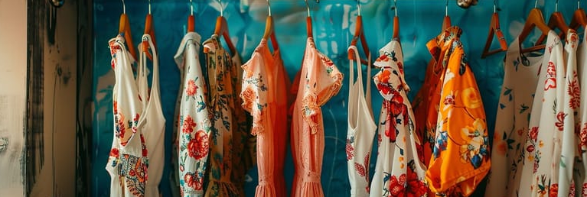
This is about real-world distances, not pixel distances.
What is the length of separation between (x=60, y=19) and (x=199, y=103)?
0.53 metres

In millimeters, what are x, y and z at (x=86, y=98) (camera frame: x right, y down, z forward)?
(-686, 2, 1658)

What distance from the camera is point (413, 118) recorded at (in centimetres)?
134

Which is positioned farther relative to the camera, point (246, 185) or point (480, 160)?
point (246, 185)

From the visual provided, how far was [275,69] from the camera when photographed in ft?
4.85

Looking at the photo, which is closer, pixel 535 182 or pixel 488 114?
pixel 535 182

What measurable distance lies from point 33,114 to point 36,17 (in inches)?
10.4

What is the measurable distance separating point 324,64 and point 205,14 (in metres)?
0.52

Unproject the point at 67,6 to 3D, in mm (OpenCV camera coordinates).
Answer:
(-699, -285, 1556)

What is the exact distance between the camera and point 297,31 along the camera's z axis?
5.38 feet

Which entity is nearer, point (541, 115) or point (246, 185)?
point (541, 115)

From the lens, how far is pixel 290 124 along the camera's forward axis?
1535 mm

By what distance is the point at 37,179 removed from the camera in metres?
1.37

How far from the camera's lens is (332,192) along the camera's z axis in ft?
5.37

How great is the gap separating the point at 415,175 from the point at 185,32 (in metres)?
0.87

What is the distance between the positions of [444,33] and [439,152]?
330 millimetres

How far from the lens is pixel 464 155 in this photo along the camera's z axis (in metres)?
1.19

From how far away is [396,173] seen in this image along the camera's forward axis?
51.7 inches

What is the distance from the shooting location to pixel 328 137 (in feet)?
5.37

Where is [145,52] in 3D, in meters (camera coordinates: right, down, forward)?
(-0.41, -0.13, 1.40)

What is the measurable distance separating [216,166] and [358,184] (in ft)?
1.31
